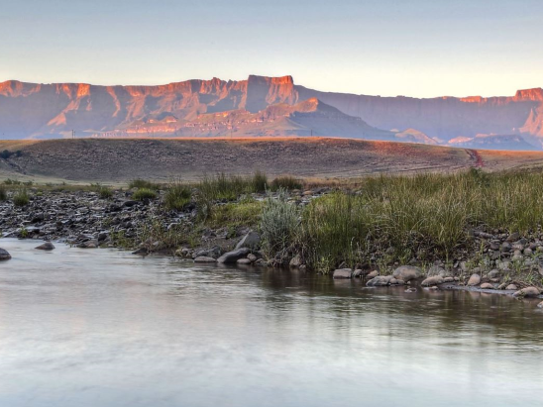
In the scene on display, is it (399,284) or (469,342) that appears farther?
(399,284)

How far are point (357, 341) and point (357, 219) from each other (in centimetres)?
612

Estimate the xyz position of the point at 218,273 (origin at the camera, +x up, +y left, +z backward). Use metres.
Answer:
(-1.30, 0.98, -14.16)

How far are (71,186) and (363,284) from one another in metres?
37.0

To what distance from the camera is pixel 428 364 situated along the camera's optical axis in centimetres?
754

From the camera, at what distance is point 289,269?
48.6ft

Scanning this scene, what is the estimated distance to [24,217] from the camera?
80.3 ft

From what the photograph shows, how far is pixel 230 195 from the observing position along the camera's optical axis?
22.1 meters

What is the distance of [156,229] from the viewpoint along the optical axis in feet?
61.7

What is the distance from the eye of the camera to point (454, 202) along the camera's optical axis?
1449cm

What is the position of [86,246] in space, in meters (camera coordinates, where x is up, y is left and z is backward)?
(-1.05, 4.57, -18.89)

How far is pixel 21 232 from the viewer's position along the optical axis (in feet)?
69.4

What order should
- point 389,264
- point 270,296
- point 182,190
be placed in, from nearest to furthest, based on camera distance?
point 270,296 → point 389,264 → point 182,190

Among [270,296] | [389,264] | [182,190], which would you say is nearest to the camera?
[270,296]

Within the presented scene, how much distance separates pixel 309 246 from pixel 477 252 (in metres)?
3.28

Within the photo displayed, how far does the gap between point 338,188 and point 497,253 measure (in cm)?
1200

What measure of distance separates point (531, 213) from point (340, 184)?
1646 cm

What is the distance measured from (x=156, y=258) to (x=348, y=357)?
30.6 ft

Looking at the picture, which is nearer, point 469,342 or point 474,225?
point 469,342

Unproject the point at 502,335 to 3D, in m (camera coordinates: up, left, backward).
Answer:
(-1.50, -2.64, -8.84)

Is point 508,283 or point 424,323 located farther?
point 508,283

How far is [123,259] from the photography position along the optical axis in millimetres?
16204

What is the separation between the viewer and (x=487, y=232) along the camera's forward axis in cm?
1425
